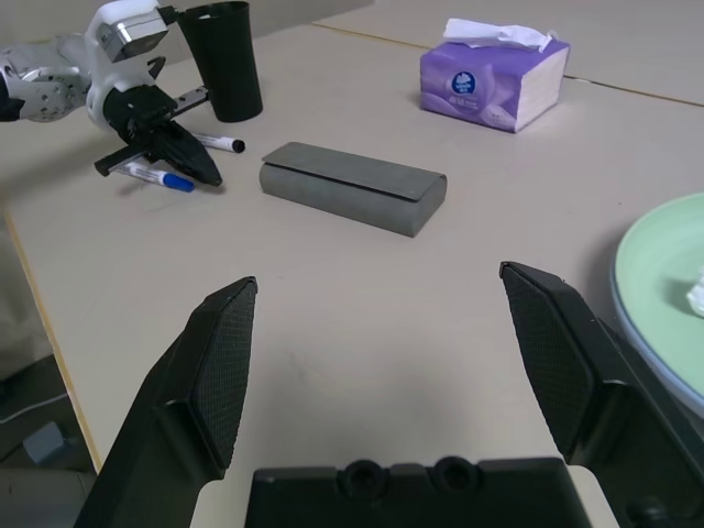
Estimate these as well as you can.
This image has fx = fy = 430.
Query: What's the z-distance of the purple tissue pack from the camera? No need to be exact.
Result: around 0.42 meters
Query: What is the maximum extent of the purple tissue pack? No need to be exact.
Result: around 0.14 meters
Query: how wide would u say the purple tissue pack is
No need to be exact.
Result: around 0.08 meters
